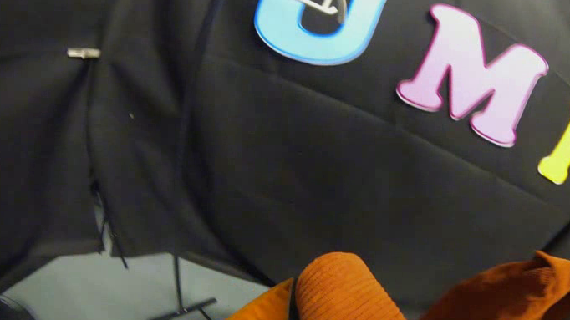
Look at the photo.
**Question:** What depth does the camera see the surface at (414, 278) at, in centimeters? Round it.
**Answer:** Around 72 cm.

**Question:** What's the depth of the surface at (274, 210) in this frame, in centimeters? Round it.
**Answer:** Somewhere near 77 cm.

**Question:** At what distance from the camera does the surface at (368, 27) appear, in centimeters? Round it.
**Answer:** I'd say 49 cm.

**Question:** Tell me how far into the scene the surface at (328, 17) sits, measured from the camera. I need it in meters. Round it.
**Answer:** 0.51 m or so.

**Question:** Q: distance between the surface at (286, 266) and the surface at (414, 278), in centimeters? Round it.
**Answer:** Around 44 cm, point to point.

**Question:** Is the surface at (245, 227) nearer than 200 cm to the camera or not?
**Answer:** Yes

